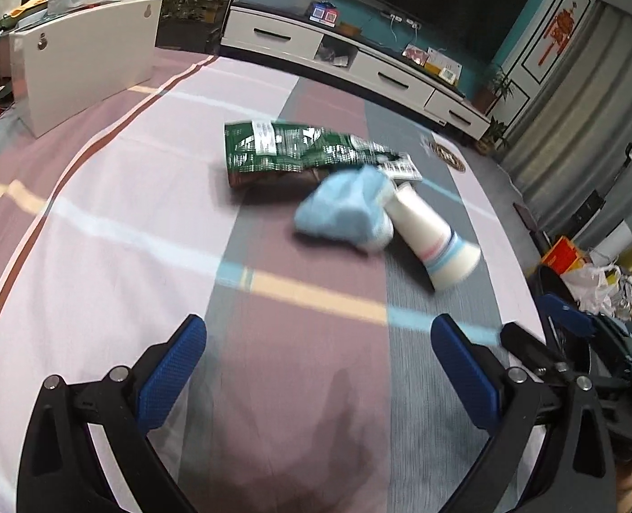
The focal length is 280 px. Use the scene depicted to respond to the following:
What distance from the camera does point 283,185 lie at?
0.769ft

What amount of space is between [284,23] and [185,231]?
1.690 metres

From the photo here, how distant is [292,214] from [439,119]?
201.0 centimetres

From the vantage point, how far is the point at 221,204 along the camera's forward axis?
19.8 centimetres

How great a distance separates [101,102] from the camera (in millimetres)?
209

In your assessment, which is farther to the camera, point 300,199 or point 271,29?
point 271,29

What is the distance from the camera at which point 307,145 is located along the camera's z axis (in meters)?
0.191

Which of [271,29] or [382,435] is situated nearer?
[382,435]

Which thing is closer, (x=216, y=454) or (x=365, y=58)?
(x=216, y=454)

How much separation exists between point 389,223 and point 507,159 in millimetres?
2769

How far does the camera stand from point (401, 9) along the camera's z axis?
125.1cm

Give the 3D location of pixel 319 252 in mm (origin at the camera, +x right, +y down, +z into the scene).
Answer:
(3, -3, 208)

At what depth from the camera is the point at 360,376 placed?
0.163 m

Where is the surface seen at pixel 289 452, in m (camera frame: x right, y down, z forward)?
(-0.014, 0.106, 0.121)

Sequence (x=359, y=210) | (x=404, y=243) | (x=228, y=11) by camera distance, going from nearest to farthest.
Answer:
1. (x=359, y=210)
2. (x=404, y=243)
3. (x=228, y=11)

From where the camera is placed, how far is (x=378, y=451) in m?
0.136

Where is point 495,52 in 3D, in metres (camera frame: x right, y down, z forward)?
(1.428, -1.573, 1.376)

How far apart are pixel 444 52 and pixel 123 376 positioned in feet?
7.711

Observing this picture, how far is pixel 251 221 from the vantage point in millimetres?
200

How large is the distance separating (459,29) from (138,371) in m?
2.355

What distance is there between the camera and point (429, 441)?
14.9 centimetres

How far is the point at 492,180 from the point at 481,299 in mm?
2058

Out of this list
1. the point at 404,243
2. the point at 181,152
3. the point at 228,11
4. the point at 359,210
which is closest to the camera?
the point at 359,210
